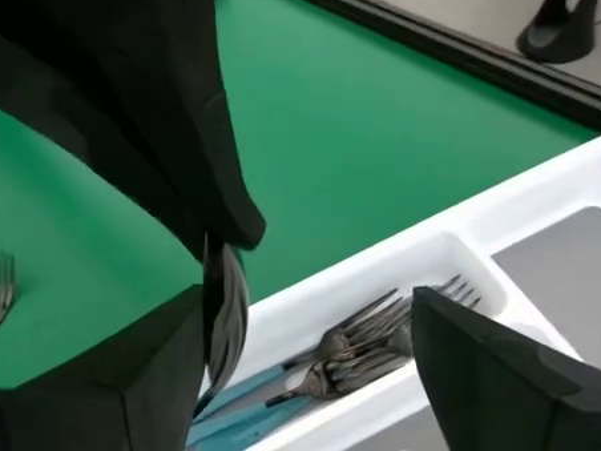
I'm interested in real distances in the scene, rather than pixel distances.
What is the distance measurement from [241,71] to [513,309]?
12.77 inches

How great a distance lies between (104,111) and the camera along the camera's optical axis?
3.25 inches

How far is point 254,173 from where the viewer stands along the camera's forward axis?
1.116 ft

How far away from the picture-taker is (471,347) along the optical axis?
80 millimetres

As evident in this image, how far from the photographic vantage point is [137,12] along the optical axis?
0.232 feet

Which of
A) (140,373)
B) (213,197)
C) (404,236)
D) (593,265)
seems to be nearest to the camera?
(140,373)

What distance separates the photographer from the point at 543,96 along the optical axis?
1.118 ft

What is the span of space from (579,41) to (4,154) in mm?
1797

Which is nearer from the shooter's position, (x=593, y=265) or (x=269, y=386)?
(x=269, y=386)

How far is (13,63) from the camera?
72 millimetres

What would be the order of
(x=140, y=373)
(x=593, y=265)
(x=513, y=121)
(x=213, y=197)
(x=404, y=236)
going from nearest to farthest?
(x=140, y=373) < (x=213, y=197) < (x=404, y=236) < (x=593, y=265) < (x=513, y=121)

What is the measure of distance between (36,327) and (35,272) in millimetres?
49

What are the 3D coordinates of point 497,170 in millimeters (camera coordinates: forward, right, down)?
(315, 139, -39)

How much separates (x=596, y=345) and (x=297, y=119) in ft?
0.846

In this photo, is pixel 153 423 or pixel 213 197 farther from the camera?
pixel 213 197

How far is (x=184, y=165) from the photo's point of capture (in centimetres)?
8.9

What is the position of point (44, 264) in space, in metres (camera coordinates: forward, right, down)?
(0.314, -0.195, 0.029)

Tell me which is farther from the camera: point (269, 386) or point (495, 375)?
point (269, 386)

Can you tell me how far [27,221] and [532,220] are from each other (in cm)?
37.6

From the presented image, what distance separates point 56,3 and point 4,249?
0.330 metres

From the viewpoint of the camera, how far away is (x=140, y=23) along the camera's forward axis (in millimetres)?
72

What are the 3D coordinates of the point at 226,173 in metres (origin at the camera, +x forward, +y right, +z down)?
(0.095, -0.016, -0.011)

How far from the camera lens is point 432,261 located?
249mm
